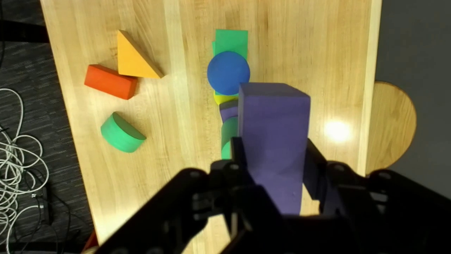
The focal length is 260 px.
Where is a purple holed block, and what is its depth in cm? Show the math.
Location: (275, 141)
Edge pixels: (243, 145), (306, 150)
Span in the image = sqrt((306 - 243)^2 + (150 - 145)^2) = 63 px
Actual span ≈ 3.8 cm
Distance = focal length * actual span / span in the image = 260 * 3.8 / 63 = 15.7 cm
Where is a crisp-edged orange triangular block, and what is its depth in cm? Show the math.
Location: (134, 60)
Edge pixels: (118, 73), (142, 51)
Span in the image = sqrt((142 - 118)^2 + (73 - 51)^2) = 33 px
Actual span ≈ 5.6 cm
Distance = focal length * actual span / span in the image = 260 * 5.6 / 33 = 44.1 cm
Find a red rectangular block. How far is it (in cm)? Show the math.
Location: (110, 82)
Edge pixels: (106, 93), (114, 70)
Span in the image = sqrt((114 - 106)^2 + (93 - 70)^2) = 24 px
Actual span ≈ 4.3 cm
Distance = focal length * actual span / span in the image = 260 * 4.3 / 24 = 46.6 cm
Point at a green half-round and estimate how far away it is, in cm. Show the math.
Location: (121, 135)
Edge pixels: (104, 121), (137, 148)
Span in the image = sqrt((137 - 104)^2 + (148 - 121)^2) = 43 px
Actual span ≈ 7.7 cm
Distance = focal length * actual span / span in the image = 260 * 7.7 / 43 = 46.6 cm
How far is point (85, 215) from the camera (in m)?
1.45
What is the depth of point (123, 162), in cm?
52.9
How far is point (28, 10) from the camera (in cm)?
116.7
